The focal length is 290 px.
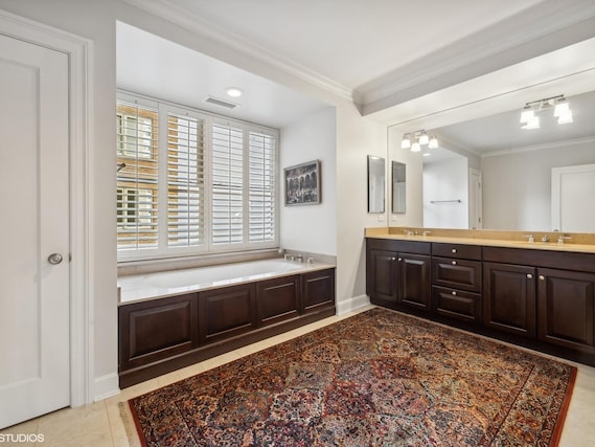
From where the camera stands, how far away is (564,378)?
202 centimetres

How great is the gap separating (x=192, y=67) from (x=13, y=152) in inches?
55.8

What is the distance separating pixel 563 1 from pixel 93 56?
3121 mm

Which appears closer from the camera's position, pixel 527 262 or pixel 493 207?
pixel 527 262

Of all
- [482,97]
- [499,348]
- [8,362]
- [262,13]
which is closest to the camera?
[8,362]

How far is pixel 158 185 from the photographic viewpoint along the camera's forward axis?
300 cm

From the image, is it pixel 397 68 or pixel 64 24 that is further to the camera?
pixel 397 68

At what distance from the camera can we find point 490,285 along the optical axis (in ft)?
8.74

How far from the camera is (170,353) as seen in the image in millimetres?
2124

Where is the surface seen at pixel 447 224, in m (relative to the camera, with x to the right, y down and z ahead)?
(1.76, 0.01, 3.47)

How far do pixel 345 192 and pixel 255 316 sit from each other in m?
1.69

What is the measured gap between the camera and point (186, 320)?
219cm

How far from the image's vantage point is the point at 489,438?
4.88 feet

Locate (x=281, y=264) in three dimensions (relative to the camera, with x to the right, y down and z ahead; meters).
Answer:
(-0.19, 0.50, 3.55)

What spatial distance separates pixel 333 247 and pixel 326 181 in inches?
29.9

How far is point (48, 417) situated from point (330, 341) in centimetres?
198

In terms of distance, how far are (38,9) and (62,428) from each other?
2.30 metres

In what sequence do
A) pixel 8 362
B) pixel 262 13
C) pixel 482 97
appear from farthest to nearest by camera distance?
pixel 482 97, pixel 262 13, pixel 8 362

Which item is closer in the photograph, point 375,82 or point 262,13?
point 262,13

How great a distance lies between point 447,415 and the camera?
1654mm

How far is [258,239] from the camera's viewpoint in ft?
12.6

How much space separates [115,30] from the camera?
1868 mm

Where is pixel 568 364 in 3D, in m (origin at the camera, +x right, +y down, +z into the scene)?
(2.02, 1.06, 2.21)
